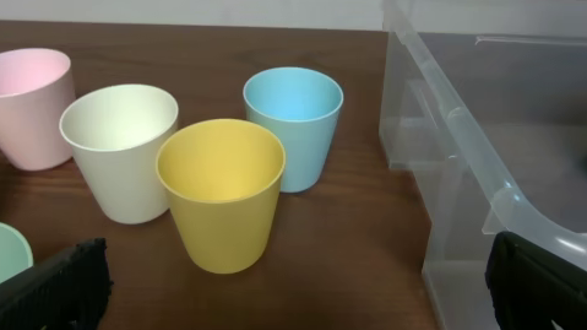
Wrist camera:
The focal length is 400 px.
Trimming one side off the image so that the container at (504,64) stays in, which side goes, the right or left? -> left
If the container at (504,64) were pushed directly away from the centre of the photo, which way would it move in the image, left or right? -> right
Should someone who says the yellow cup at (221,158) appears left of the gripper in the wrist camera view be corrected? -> no
